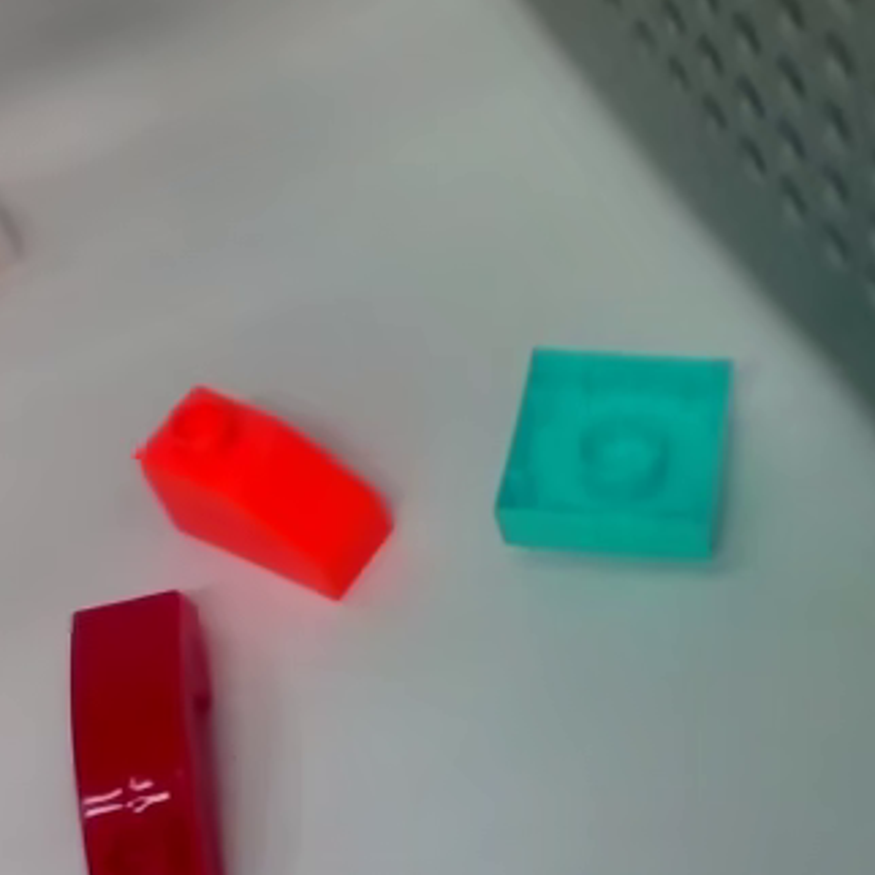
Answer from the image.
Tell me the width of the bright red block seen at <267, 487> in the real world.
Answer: 0.8in.
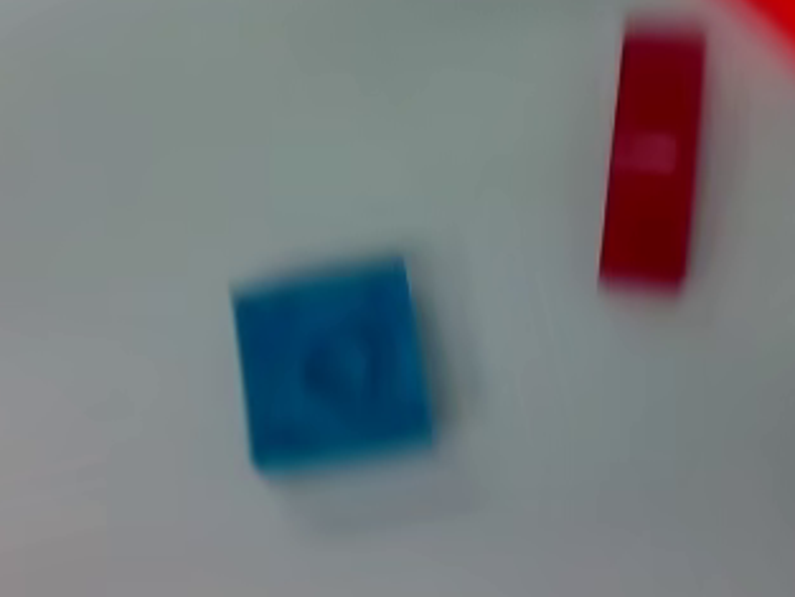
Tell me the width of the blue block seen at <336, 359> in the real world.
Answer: 1.2in.
